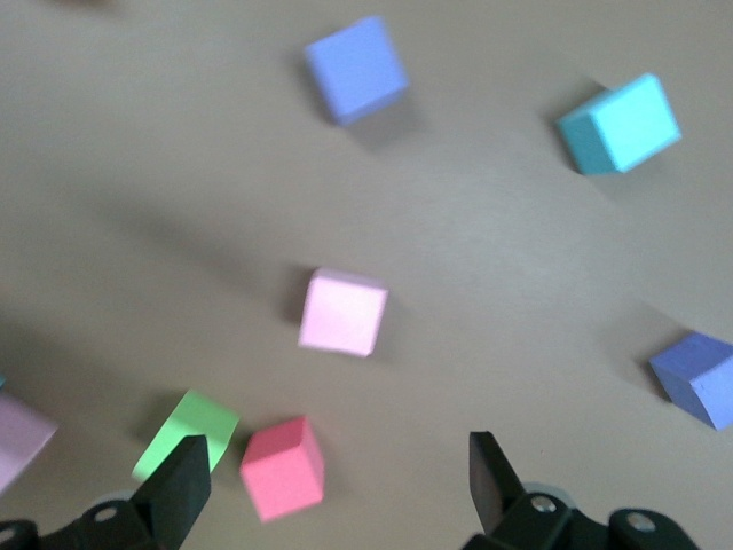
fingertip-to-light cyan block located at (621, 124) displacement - Right by 9.1 inches, up by 6.5 inches, forward by 9.2 inches.
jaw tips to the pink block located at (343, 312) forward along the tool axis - 8.7 inches.
